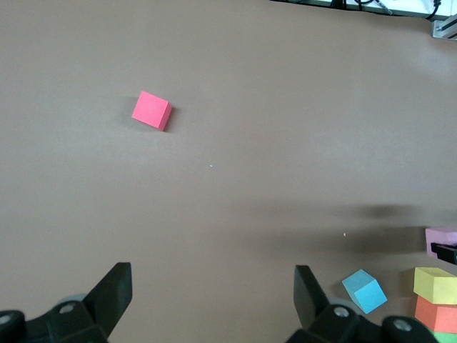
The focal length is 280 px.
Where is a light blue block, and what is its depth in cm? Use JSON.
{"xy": [364, 290], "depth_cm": 61.4}
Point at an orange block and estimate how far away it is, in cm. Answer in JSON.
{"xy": [435, 314], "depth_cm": 63.6}
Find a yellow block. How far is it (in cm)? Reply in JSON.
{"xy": [435, 284], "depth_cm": 62.9}
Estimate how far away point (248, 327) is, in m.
0.66
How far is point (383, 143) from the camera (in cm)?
67.1
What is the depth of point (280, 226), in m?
0.66
